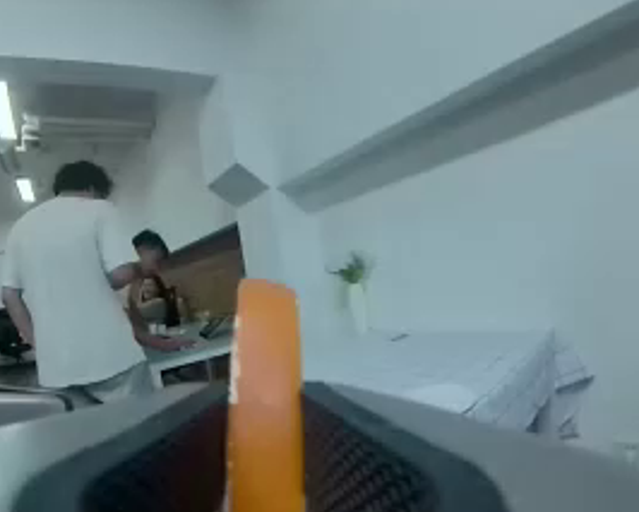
Input: Need depth of the slice near (263, 419) from the camera. (in feet) Just the number.
Output: 0.3
Input: Roughly how far is the slice near (263, 419) from the point at (222, 90) in the actual scene (feet)? Just the number.
Output: 6.2
Input: the point at (409, 75) further than 7 feet from cam
Output: no
Input: Which one's nearer, the point at (222, 90) or the point at (164, 171)?
Output: point at (222, 90)
Input: What's the z-distance of the point at (87, 68) from the camera (feet)? Just the number.
Output: 4.4
